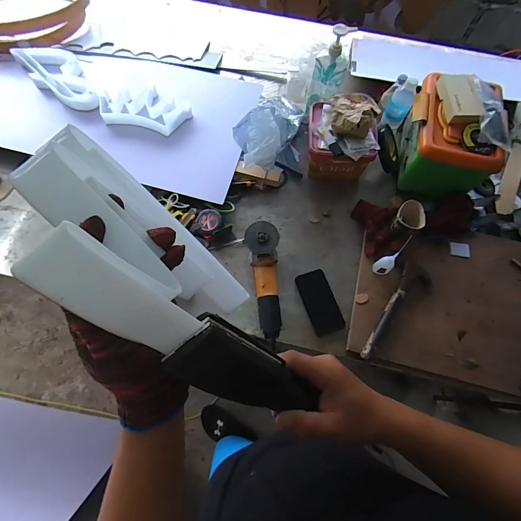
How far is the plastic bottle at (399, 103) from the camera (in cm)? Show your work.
Opposite edges: (415, 78), (388, 126)
True size across the line of sight ≈ 15.6 cm
Size in pixels = √((415 - 388)² + (126 - 78)²) = 55 px
Focal length ≈ 310 px
Depth = focal length × true size / size in pixels = 310 × 15.6 / 55 = 87.9 cm
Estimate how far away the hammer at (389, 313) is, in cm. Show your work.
Opposite edges: (416, 263), (367, 359)
True size across the line of sight ≈ 26.9 cm
Size in pixels = √((416 - 367)² + (359 - 263)²) = 108 px
Depth = focal length × true size / size in pixels = 310 × 26.9 / 108 = 77.2 cm
